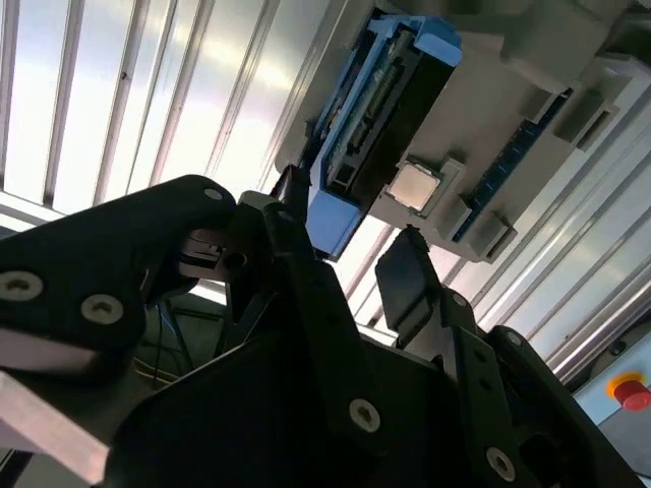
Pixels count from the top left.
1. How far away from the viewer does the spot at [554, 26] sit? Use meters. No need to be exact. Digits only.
0.15
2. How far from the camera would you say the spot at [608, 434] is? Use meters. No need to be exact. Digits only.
0.45
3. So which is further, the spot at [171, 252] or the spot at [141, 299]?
spot at [171, 252]
